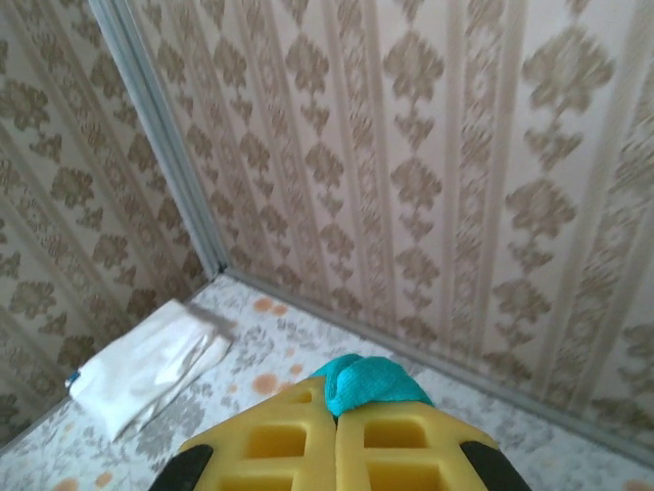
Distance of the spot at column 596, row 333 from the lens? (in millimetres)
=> about 455 millimeters
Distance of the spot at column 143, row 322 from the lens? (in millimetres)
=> about 737 millimeters
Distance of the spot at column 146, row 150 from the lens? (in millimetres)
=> about 741 millimeters
